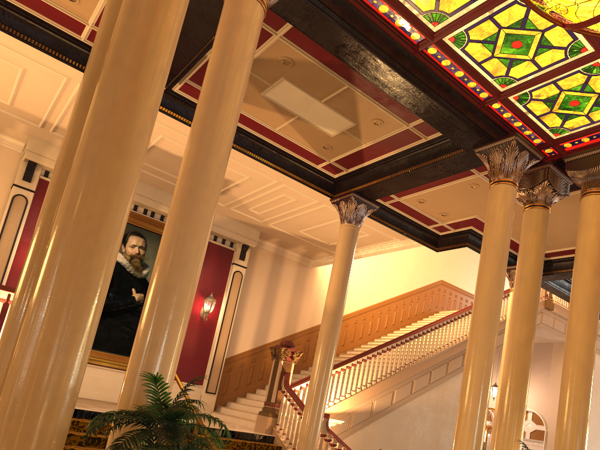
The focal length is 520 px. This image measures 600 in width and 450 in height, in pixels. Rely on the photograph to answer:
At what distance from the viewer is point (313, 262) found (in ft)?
49.5

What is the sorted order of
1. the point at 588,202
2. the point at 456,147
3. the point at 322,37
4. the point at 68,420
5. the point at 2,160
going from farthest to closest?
the point at 2,160
the point at 456,147
the point at 588,202
the point at 322,37
the point at 68,420

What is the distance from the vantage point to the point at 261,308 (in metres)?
13.9

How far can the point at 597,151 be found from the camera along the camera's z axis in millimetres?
6577

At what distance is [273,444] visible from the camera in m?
8.83

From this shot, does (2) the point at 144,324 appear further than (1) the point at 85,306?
Yes

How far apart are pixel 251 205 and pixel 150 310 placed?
8.22 meters

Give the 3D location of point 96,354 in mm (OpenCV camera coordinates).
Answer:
(-4294, 2746, 11105)

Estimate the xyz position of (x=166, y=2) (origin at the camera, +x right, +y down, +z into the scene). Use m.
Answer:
(-0.79, -1.28, 3.43)

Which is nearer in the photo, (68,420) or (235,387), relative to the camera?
(68,420)

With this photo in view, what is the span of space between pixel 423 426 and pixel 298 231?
18.4 ft

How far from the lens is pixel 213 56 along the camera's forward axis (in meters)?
4.69

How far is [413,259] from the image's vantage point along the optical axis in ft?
57.6

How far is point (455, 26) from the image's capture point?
5733 mm

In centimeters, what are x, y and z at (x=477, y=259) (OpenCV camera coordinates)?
(677, 128, 1954)

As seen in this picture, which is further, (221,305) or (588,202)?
(221,305)

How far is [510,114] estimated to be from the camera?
22.6 feet

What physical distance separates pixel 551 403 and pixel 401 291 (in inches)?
239

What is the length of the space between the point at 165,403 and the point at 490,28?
488cm

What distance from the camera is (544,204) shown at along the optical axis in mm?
7170

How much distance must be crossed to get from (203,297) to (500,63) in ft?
28.9

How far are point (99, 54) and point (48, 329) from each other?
2.19m

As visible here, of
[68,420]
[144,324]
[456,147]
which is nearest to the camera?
[68,420]
